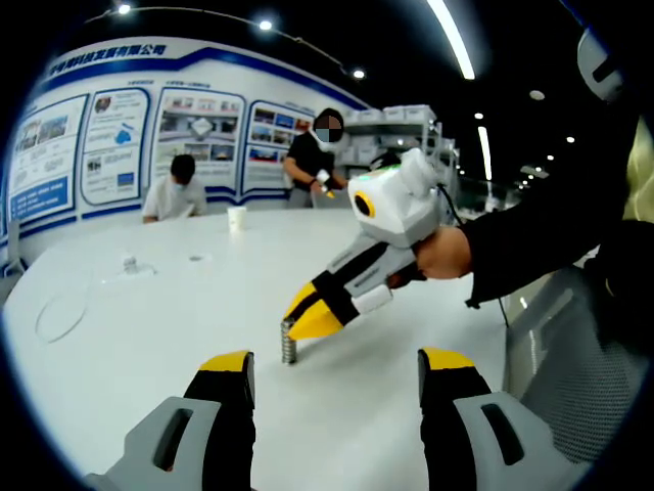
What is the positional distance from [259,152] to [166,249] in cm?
208.3

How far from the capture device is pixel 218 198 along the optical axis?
2023 mm

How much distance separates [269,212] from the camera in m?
1.158

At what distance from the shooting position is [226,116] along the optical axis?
68.04 inches

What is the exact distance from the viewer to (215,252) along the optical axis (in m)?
0.499

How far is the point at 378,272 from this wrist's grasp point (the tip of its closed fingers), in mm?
85

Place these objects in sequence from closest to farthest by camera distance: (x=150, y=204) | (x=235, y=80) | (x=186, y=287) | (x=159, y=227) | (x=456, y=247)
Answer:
1. (x=456, y=247)
2. (x=186, y=287)
3. (x=159, y=227)
4. (x=150, y=204)
5. (x=235, y=80)

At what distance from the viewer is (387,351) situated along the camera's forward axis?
24.4 cm

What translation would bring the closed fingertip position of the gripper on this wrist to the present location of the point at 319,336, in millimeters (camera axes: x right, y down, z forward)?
(-15, 16, 66)

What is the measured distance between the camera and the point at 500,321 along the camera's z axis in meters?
0.303

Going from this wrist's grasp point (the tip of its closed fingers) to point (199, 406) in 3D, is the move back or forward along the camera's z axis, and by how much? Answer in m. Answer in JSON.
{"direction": "back", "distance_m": 0.067}

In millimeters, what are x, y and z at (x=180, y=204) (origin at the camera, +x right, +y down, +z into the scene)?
(-1163, -364, 1335)

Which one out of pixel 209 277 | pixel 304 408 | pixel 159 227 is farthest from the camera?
pixel 159 227

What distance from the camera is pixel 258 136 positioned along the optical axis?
6.890 ft

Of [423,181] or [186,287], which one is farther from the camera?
[186,287]

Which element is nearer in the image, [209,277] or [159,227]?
[209,277]

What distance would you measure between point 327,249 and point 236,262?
0.261 meters

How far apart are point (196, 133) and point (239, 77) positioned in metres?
0.801

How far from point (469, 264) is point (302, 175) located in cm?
141.6

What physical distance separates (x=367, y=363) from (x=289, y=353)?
8.9 centimetres

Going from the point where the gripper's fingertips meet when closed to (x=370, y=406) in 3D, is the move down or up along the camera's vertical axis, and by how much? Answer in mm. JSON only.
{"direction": "down", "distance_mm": 88}

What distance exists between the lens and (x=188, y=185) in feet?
4.385

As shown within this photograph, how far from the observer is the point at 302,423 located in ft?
0.464

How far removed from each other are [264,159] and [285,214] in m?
1.522

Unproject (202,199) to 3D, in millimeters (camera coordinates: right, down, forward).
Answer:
(-1051, -419, 1501)

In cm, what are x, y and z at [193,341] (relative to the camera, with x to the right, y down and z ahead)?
(-17.0, 11.0, 20.9)
